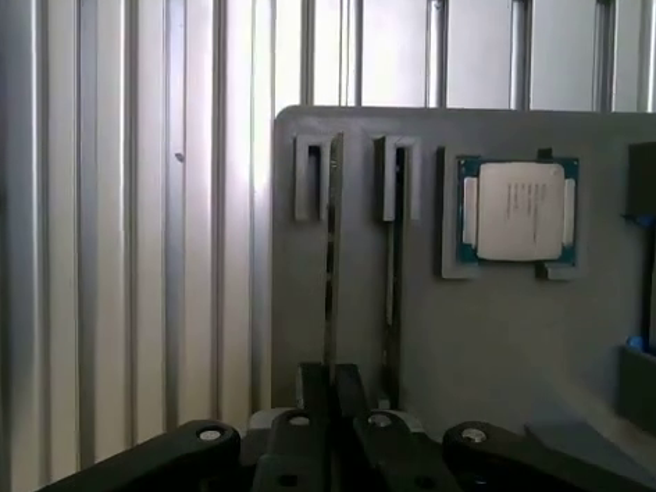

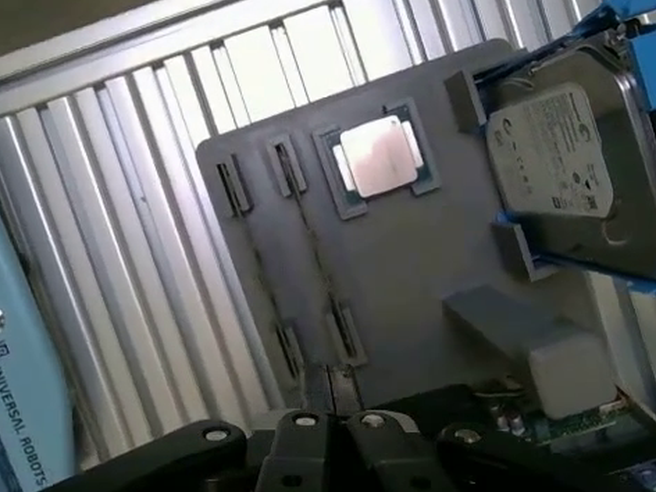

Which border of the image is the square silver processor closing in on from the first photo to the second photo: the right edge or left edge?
left edge

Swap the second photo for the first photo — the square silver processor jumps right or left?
right

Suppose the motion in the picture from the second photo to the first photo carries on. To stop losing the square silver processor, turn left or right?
right

